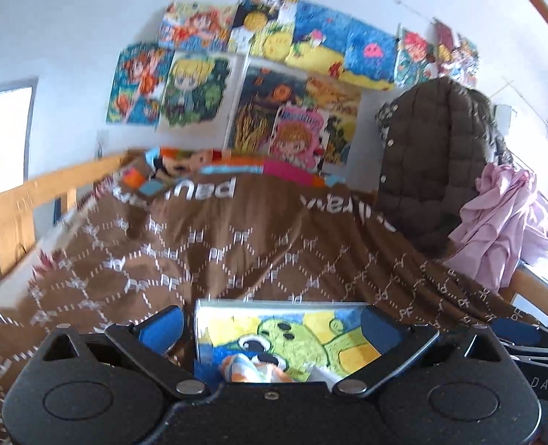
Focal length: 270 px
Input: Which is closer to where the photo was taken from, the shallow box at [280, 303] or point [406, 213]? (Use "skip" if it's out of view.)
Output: the shallow box at [280, 303]
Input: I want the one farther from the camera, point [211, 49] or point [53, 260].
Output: point [211, 49]
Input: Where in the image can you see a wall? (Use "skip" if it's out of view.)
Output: [238, 60]
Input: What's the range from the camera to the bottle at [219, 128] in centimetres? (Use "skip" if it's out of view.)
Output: skip
